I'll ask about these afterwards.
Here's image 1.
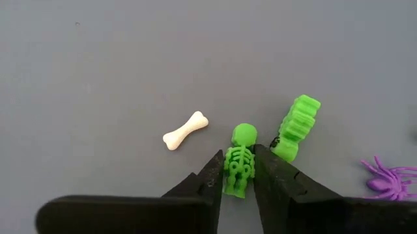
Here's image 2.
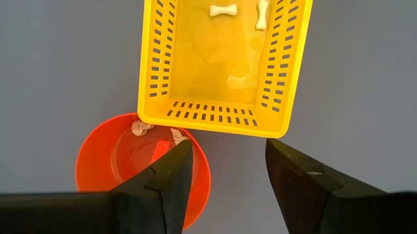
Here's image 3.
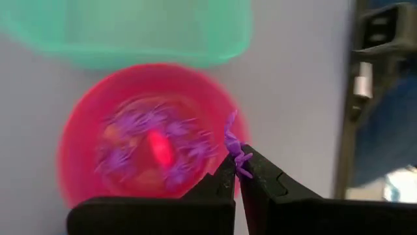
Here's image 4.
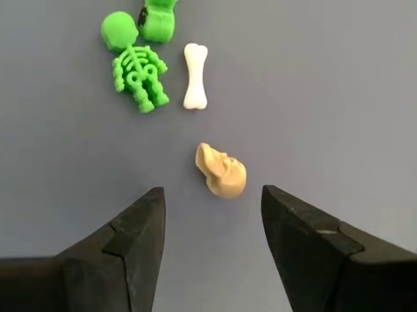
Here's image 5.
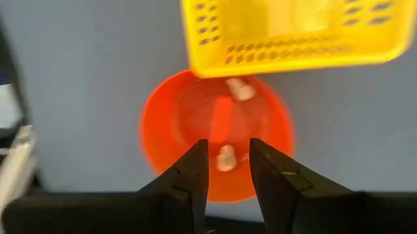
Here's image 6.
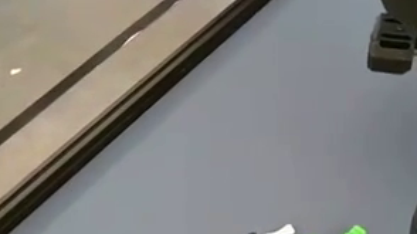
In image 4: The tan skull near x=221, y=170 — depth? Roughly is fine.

Approximately 4 inches

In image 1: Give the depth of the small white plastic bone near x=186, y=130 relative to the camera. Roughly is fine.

Approximately 4 inches

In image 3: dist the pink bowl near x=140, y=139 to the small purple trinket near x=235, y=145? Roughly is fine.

Approximately 4 inches

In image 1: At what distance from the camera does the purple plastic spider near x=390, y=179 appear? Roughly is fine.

Approximately 4 inches

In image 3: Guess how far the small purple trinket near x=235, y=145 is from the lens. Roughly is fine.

Approximately 4 inches

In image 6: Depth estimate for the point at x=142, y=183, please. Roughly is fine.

Approximately 17 inches

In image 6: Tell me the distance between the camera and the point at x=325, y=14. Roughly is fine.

Approximately 20 inches

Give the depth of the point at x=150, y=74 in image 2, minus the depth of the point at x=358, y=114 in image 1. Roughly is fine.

2 inches

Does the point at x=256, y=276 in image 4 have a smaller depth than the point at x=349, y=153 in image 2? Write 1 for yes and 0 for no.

1

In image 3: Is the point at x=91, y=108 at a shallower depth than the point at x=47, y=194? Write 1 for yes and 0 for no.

1

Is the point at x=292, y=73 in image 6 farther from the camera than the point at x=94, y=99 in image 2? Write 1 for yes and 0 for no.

1

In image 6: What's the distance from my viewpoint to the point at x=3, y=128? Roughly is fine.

Approximately 75 inches

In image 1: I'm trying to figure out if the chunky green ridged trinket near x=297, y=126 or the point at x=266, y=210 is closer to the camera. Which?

The point at x=266, y=210

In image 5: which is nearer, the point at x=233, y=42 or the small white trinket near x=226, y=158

The point at x=233, y=42

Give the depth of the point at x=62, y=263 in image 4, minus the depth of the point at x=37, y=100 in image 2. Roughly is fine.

-7 inches

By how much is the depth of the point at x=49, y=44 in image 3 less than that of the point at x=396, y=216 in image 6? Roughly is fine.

7 inches

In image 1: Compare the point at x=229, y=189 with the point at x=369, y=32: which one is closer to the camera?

The point at x=229, y=189

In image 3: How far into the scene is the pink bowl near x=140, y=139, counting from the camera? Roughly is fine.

Approximately 7 inches

